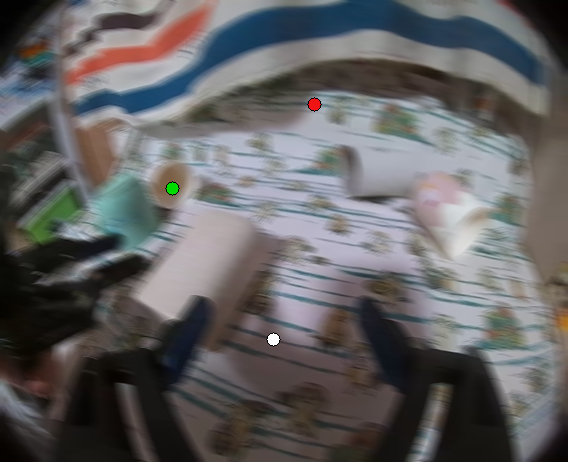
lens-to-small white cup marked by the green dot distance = 318 millimeters
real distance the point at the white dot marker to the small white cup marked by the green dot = 286 millimeters
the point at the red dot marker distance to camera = 327 millimeters
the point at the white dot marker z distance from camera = 166 millimeters
